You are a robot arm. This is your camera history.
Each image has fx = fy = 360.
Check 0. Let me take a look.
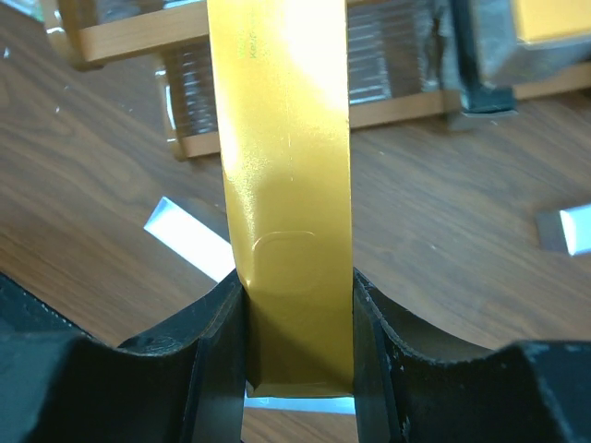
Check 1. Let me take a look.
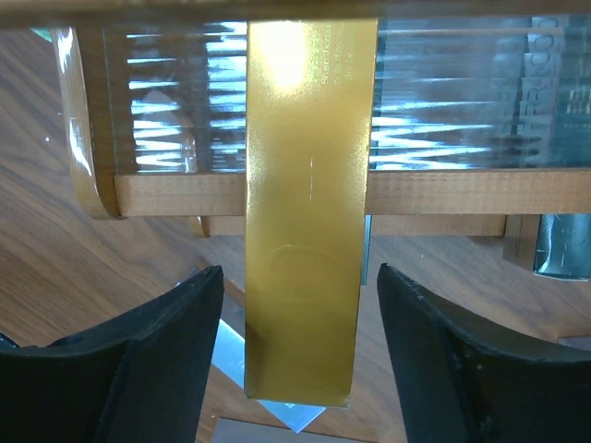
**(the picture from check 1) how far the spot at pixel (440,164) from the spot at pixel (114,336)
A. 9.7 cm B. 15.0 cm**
B.

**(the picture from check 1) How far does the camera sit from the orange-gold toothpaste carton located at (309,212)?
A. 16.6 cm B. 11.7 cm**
B.

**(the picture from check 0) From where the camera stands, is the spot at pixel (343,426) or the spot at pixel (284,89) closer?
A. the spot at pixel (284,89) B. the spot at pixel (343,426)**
A.

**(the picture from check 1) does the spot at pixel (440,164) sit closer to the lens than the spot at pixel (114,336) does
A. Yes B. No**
B.

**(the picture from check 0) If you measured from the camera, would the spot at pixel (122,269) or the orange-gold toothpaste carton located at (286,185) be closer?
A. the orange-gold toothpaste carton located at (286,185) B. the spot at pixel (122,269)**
A.

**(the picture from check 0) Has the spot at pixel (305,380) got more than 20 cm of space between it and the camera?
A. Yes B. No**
B.

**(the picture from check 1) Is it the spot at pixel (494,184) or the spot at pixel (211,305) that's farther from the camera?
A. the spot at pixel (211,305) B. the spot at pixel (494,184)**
B.

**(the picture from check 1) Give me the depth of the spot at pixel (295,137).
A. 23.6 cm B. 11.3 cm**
B.

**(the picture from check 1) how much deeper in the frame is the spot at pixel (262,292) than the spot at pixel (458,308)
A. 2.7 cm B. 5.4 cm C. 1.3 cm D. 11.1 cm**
A.

